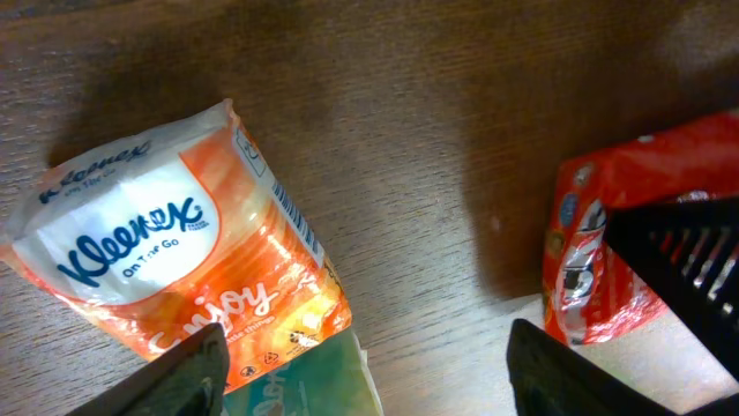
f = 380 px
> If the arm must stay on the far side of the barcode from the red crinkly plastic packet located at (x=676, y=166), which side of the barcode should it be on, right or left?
Left.
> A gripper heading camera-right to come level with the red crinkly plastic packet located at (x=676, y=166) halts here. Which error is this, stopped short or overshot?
Stopped short.
